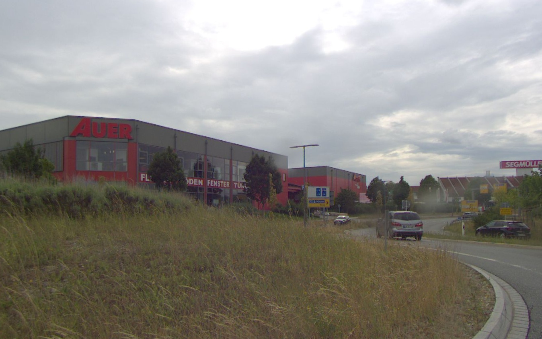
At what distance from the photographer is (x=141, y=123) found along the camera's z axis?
4812 centimetres

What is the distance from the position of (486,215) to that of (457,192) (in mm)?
29324

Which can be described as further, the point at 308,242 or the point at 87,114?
the point at 87,114

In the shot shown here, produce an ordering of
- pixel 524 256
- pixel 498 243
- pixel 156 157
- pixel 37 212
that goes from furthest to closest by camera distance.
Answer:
pixel 156 157 → pixel 498 243 → pixel 524 256 → pixel 37 212

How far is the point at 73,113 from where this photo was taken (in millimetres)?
44268

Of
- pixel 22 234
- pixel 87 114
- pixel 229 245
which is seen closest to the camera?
pixel 22 234

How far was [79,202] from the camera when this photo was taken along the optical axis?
850 cm

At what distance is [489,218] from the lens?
158 ft

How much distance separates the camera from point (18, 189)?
301 inches

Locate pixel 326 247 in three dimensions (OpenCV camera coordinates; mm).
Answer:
(1312, 1788, 9466)

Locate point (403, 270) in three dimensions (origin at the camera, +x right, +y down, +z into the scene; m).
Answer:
(2.60, 1.92, 7.94)

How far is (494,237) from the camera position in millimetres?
20232

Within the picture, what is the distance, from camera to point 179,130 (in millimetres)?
53919

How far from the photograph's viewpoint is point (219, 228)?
345 inches

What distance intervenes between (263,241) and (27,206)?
16.0 feet

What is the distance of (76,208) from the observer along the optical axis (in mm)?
8341

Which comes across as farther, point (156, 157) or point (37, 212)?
point (156, 157)

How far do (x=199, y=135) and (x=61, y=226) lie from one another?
5162 cm

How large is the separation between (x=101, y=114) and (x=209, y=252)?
43.8 m

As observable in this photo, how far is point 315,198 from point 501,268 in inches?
868

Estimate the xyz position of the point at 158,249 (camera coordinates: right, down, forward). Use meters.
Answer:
(-1.81, 1.22, 6.17)

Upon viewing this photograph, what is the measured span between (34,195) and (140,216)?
2.23 meters

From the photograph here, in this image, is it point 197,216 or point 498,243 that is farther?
point 498,243
